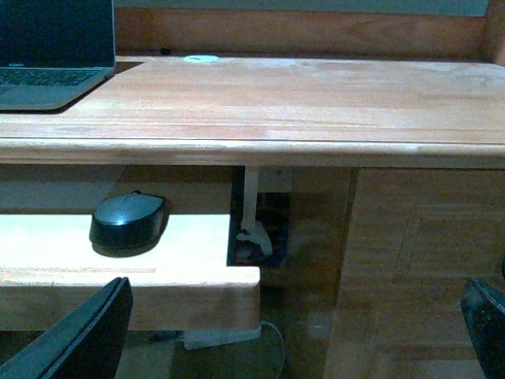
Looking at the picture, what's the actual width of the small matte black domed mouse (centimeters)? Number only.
6.0
